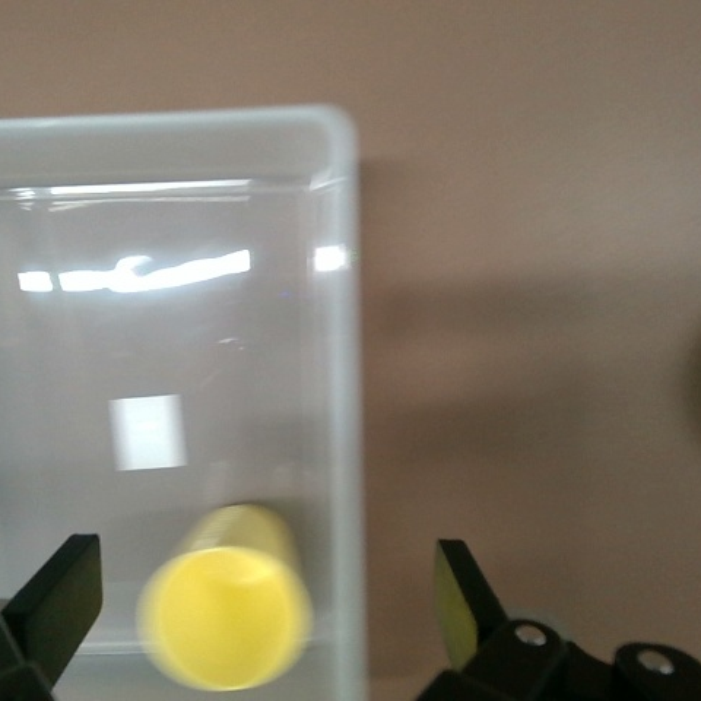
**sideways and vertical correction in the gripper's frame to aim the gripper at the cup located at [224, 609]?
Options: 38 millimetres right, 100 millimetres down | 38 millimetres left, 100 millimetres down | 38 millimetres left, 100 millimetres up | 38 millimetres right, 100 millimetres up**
38 millimetres left, 100 millimetres down

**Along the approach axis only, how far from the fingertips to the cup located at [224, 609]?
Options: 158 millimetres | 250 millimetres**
158 millimetres

